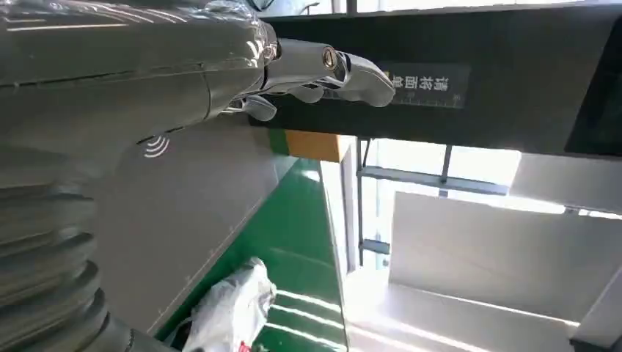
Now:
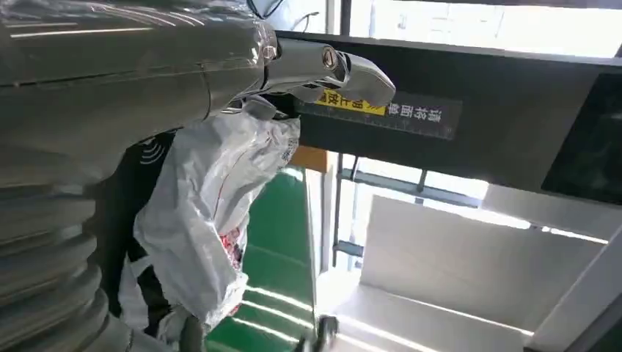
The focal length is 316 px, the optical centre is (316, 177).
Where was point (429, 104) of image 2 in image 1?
[434, 73]
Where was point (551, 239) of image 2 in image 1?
[589, 223]
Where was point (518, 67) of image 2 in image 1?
[527, 19]
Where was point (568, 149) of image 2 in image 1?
[592, 103]
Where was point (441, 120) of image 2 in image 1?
[448, 88]
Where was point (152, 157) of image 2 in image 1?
[157, 150]
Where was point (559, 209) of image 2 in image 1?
[596, 190]
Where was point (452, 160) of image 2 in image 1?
[464, 130]
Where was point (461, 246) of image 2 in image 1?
[492, 237]
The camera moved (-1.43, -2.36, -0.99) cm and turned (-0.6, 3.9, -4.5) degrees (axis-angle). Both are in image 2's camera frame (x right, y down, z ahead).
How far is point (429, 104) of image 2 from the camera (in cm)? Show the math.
Match in image 1: (434, 73)
Lens distortion: small
Without the rotation = (434, 73) rotated by (0.6, -3.9, 4.5) degrees = (418, 80)
Disparity in y = 80 - 104 = -24 px
Pixels from centre = 80 - 177 = -97 px
Depth = (focal length * move down - pixels from centre * move ahead) / disparity = (316 * (-2.36) - (-97) * (-0.99)) / (-24) = (-745.76 - 96.03) / (-24) = -841.79 / (-24) = 35.1 cm
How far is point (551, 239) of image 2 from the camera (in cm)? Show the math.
Match in image 1: (589, 223)
Lens distortion: small
Without the rotation = (589, 223) rotated by (0.6, -3.9, 4.5) degrees = (549, 237)
Disparity in x = 549 - 551 = -2 px, too small to triangulate
Depth by eye ~ 214.9 cm
